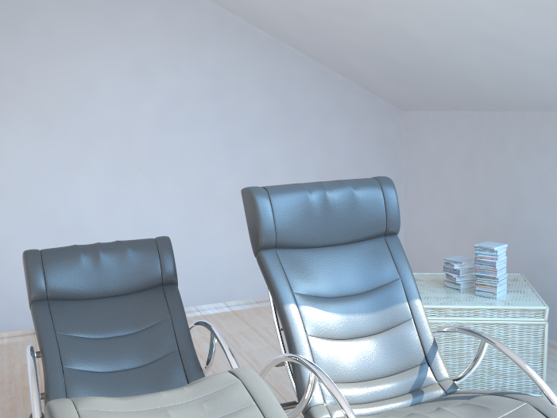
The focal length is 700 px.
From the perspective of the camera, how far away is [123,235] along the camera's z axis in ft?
17.5

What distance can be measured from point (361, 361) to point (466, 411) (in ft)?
1.89

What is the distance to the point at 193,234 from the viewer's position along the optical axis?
5518 millimetres

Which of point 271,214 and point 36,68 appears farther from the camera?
point 36,68

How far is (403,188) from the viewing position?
615cm

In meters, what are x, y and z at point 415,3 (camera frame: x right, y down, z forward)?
(0.71, -1.06, 3.71)

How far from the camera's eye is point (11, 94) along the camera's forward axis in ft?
16.1

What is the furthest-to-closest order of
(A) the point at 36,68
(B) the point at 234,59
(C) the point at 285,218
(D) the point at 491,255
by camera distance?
(B) the point at 234,59 → (A) the point at 36,68 → (D) the point at 491,255 → (C) the point at 285,218

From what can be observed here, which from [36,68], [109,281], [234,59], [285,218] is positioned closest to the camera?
[285,218]

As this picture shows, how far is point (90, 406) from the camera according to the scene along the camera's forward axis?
2201 mm

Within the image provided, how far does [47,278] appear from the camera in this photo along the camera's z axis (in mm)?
3376

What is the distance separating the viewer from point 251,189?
3.18 meters

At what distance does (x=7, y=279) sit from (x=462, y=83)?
11.3 ft

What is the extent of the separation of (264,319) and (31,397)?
2.91 meters

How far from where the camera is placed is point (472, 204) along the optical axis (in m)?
5.24

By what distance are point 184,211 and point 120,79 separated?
1.10 meters

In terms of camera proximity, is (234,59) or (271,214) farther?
(234,59)

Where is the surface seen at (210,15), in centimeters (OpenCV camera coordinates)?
(-51, -145, 535)

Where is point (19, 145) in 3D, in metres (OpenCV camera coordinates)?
(-1.83, -0.44, 4.98)

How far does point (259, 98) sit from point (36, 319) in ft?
9.43

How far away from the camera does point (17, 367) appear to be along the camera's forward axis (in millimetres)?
4501

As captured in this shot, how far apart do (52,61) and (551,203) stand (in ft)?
11.5
